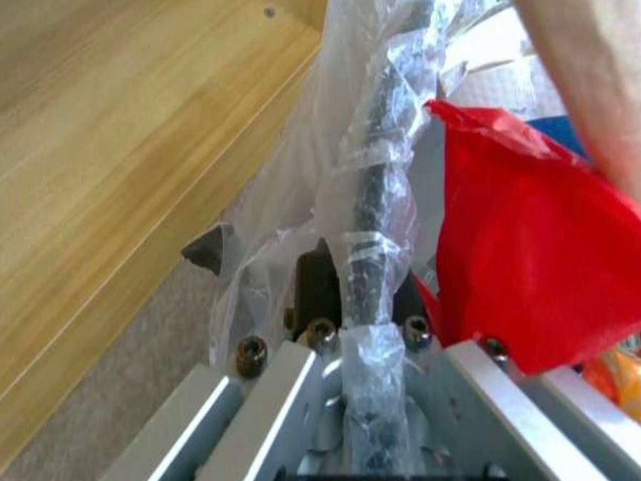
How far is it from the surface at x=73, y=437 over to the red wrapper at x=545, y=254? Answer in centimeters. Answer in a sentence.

Measured in 3D, the distance from the surface at x=73, y=437 to the red wrapper at x=545, y=254 is 39.1 cm.

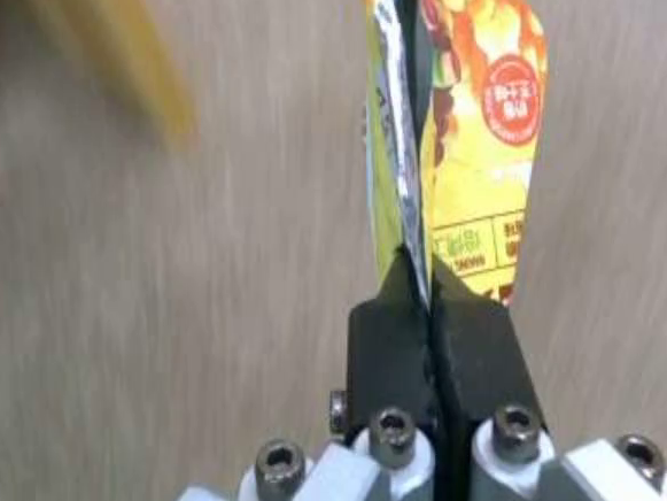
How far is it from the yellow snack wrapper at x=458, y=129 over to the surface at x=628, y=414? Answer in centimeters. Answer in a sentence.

Measured in 3D, the distance from the yellow snack wrapper at x=458, y=129 to the surface at x=628, y=414 is 17.1 cm.

